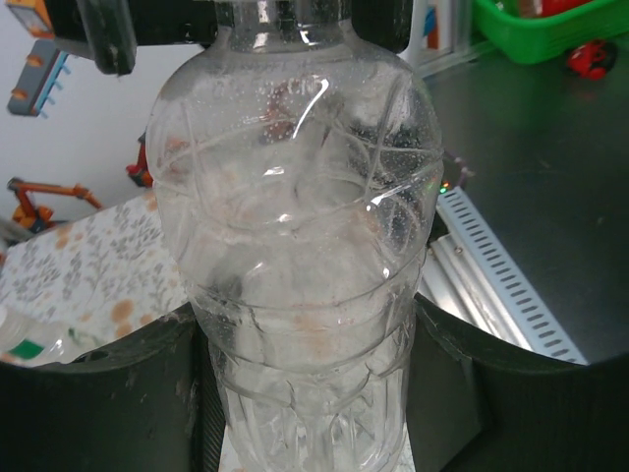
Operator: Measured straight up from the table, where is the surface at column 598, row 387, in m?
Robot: It's 0.413 m up.
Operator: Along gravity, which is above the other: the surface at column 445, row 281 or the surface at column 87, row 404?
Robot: The surface at column 87, row 404 is higher.
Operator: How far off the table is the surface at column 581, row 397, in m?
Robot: It's 0.410 m up.
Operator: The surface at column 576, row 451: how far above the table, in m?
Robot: It's 0.405 m up.
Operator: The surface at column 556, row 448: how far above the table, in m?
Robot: It's 0.401 m up.
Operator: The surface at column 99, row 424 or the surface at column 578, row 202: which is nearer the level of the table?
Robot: The surface at column 578, row 202 is lower.
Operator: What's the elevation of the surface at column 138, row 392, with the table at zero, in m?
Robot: Its height is 0.406 m.
